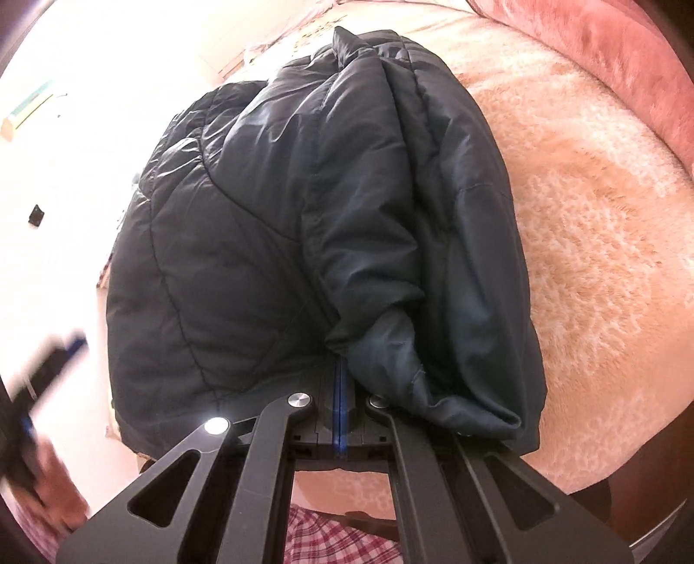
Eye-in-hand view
- farther from camera: the point at <196, 234> than the point at <512, 166>? Return JSON.
- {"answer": false}
- Of the point at <407, 342> and the point at <150, 347>, is the latter farther from the camera? Return JSON.
- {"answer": true}
- How far from the camera would you say the point at <347, 186> is? Measure in centimetres. No need to be exact. Return JSON.
- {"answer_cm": 9}
- Please tell me the depth of the point at <339, 198> as seen from the camera. Measure in centimetres. No need to be exact. Return JSON.
- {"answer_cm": 9}
- depth from camera for the point at <404, 138>
Measure in centimetres. No need to be exact. Return JSON.
- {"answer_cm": 9}
